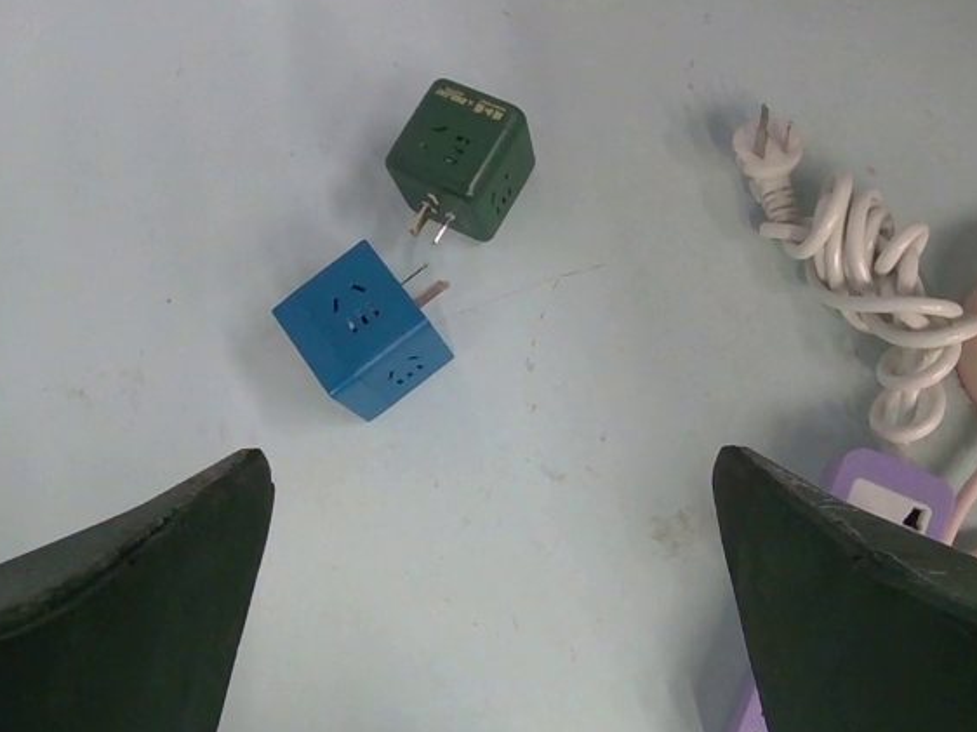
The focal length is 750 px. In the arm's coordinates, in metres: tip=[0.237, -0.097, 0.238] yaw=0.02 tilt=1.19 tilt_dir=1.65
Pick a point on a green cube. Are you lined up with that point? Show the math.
Green cube: at (461, 157)
Where the gripper would land if lowered vertically: (572, 552)
Error right in the image ≈ -0.045 m
Error up in the image ≈ 0.189 m
Image right, in the arm's axes = (cos(yaw), sin(yaw)) = (cos(0.02), sin(0.02)) = (1.000, 0.020)
Image up, in the arm's axes = (-sin(yaw), cos(yaw)) = (-0.020, 1.000)
Move = error right * image right + error up * image up = -0.045 * (1.000, 0.020) + 0.189 * (-0.020, 1.000) = (-0.049, 0.188) m
New position = tip + move = (0.237, -0.097) + (-0.049, 0.188) = (0.188, 0.091) m
Distance to move = sqrt((-0.049)^2 + 0.188^2) = 0.194 m
Lined up (within 0.02 m)? 0.194 >= 0.02, so no
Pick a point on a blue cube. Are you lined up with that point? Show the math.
Blue cube: at (362, 331)
Where the gripper would land if lowered vertically: (572, 552)
Error right in the image ≈ -0.091 m
Error up in the image ≈ 0.099 m
Image right, in the arm's axes = (cos(yaw), sin(yaw)) = (cos(0.02), sin(0.02)) = (1.000, 0.020)
Image up, in the arm's axes = (-sin(yaw), cos(yaw)) = (-0.020, 1.000)
Move = error right * image right + error up * image up = -0.091 * (1.000, 0.020) + 0.099 * (-0.020, 1.000) = (-0.093, 0.097) m
New position = tip + move = (0.237, -0.097) + (-0.093, 0.097) = (0.144, 0.000) m
Distance to move = sqrt((-0.093)^2 + 0.097^2) = 0.134 m
Lined up (within 0.02 m)? 0.134 >= 0.02, so no
